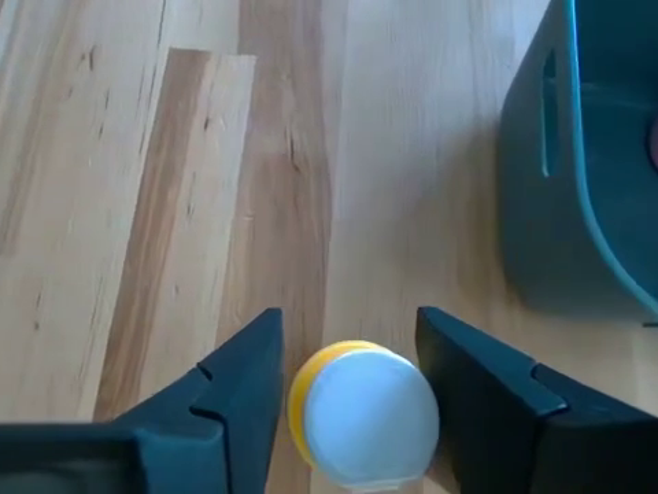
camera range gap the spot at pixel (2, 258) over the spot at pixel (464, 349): 10.4 centimeters.
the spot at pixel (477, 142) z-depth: 21.8 centimeters.
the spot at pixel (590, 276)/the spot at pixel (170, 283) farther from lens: The spot at pixel (170, 283).
